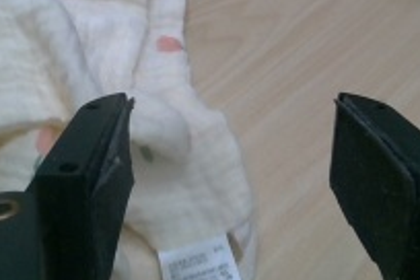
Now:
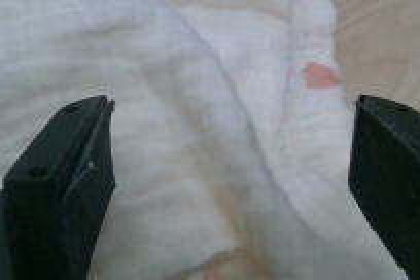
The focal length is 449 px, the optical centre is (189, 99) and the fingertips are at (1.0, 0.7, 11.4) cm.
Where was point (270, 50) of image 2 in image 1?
[128, 25]
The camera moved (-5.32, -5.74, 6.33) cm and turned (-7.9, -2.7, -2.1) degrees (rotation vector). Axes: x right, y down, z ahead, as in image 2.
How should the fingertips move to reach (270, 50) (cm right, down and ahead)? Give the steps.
In image 1: (128, 25)
Lens distortion: small
Corrected for the turn = (128, 25) rotated by (7.9, 2.7, 2.1) degrees = (152, -42)
Disparity in x = 152 - 270 = -118 px
Pixels from centre = 152 - 189 = -37 px
Depth = (focal length * move right - pixels from centre * move ahead) / disparity = (449 * (-5.32) - (-37) * 6.33) / (-118) = (-2388.68 - (-234.21)) / (-118) = -2154.47 / (-118) = 18.3 cm
Right of the camera = (x - centre x) * depth / focal length = (270 - 189) * 18.3 / 449 = 3.3 cm
Down from the camera = (y - centre y) * depth / focal length = (50 - 99) * 18.3 / 449 = -2.0 cm
Offset = (right, down, depth) - fingertips = (3.3, -2.0, 18.3) - (1.0, 0.7, 11.4) = (2.3, -2.7, 6.9) cm
Between the fingers? no
